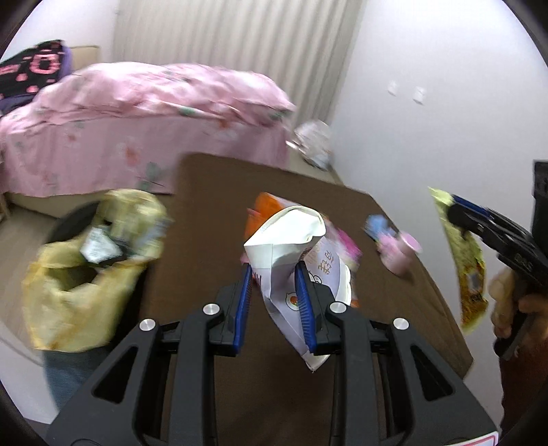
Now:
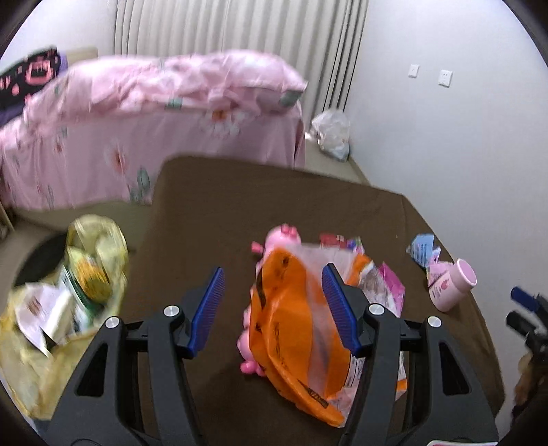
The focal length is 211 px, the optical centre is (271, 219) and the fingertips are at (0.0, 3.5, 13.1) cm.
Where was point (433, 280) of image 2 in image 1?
[382, 247]
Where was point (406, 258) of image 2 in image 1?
[360, 232]
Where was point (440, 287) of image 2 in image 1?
[389, 253]
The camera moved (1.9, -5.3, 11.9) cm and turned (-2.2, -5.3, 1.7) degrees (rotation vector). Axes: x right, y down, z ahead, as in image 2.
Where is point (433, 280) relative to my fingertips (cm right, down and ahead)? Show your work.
Match in image 1: (382, 247)
Lens distortion: too large to triangulate
Depth by eye ≈ 23.4 cm
Right of the camera ≈ 23.8 cm
Down from the camera ≈ 9.0 cm
Offset = (right, down, depth) - fingertips = (23.8, 9.0, 23.4) - (0.0, 3.5, 13.1) = (23.8, 5.5, 10.3) cm
Between the fingers? no
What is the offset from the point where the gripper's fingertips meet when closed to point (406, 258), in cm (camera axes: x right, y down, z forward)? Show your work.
Match in image 1: (360, 232)
Lens distortion: too large to triangulate
Depth by eye ≈ 28.2 cm
Right of the camera ≈ 21.4 cm
Down from the camera ≈ 6.3 cm
Offset = (right, down, depth) - fingertips = (21.4, 6.3, 28.2) - (0.0, 3.5, 13.1) = (21.4, 2.8, 15.1) cm
Between the fingers? no
